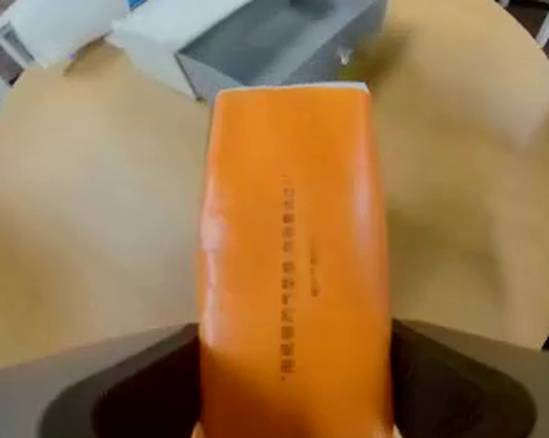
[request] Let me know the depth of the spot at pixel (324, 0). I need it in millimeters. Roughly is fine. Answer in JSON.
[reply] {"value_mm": 322}
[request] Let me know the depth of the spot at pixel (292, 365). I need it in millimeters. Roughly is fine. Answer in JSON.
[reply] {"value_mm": 96}
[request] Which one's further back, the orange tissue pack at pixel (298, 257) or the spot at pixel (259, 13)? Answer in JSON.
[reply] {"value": "spot at pixel (259, 13)"}
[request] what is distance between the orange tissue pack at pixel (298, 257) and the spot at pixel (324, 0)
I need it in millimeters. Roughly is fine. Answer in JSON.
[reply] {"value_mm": 400}
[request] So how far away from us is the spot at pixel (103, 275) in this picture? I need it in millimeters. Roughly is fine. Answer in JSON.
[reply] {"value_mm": 252}
